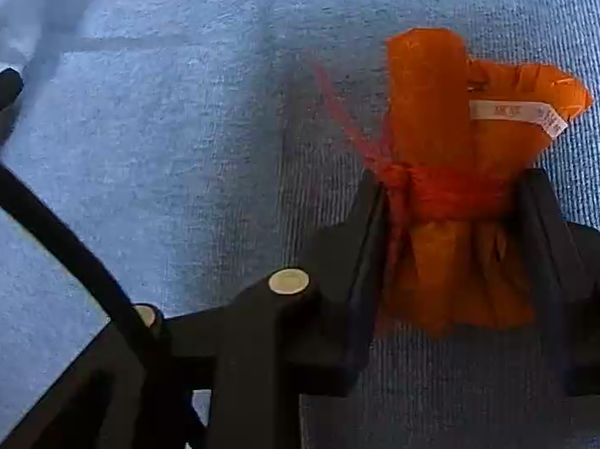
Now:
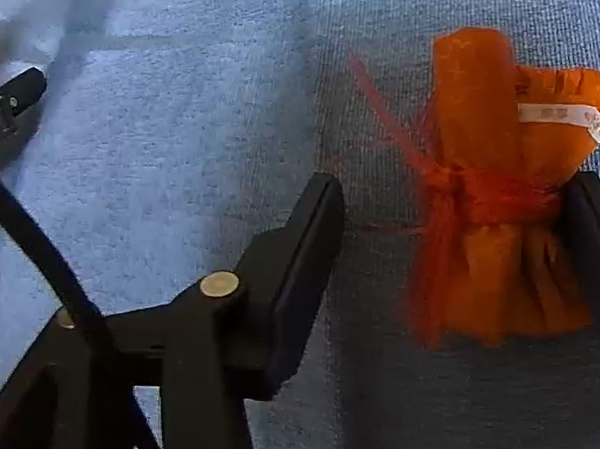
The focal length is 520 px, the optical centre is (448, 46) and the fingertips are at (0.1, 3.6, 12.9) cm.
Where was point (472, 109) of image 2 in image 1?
[421, 109]
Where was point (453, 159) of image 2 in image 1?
[403, 157]
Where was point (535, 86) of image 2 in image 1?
[492, 82]
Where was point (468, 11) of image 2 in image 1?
[429, 16]
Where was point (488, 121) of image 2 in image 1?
[437, 120]
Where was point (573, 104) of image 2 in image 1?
[527, 101]
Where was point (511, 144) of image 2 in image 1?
[462, 142]
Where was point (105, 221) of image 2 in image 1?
[78, 220]
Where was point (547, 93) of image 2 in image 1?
[502, 90]
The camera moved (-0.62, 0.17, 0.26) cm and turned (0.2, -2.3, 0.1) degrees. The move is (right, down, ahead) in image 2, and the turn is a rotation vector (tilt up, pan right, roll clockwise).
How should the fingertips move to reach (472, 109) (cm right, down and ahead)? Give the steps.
Match in image 1: (421, 109)
Lens distortion: small
Corrected for the turn = (421, 109) rotated by (-0.2, 2.3, -0.1) degrees = (442, 111)
Shift in x = 442 - 472 = -30 px
Pixels from centre = 442 - 448 = -6 px
Depth = (focal length * move right - pixels from centre * move ahead) / shift = (520 * (-0.62) - (-6) * 0.26) / (-30) = (-322.4 - (-1.56)) / (-30) = -320.84 / (-30) = 10.7 cm
Right of the camera = (x - centre x) * depth / focal length = (472 - 448) * 10.7 / 520 = 0.5 cm
Down from the camera = (y - centre y) * depth / focal length = (109 - 46) * 10.7 / 520 = 1.3 cm
From the fingertips = (right, down, depth) - fingertips = (0.5, 1.3, 10.7) - (0.1, 3.6, 12.9) = (0.4, -2.3, -2.2) cm
Would closing now pinch that exact spot? no
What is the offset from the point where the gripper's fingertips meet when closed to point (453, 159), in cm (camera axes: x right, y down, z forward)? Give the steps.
Match in image 1: (403, 157)
Lens distortion: small
Corrected for the turn = (403, 157) rotated by (-0.2, 2.3, -0.1) degrees = (424, 159)
Shift in x = 424 - 453 = -29 px
Pixels from centre = 424 - 448 = -24 px
Depth = (focal length * move right - pixels from centre * move ahead) / shift = (520 * (-0.62) - (-24) * 0.26) / (-29) = (-322.4 - (-6.24)) / (-29) = -316.16 / (-29) = 10.9 cm
Right of the camera = (x - centre x) * depth / focal length = (453 - 448) * 10.9 / 520 = 0.1 cm
Down from the camera = (y - centre y) * depth / focal length = (159 - 46) * 10.9 / 520 = 2.4 cm
From the fingertips = (right, down, depth) - fingertips = (0.1, 2.4, 10.9) - (0.1, 3.6, 12.9) = (0.0, -1.2, -2.0) cm
Would closing now pinch that exact spot? maybe
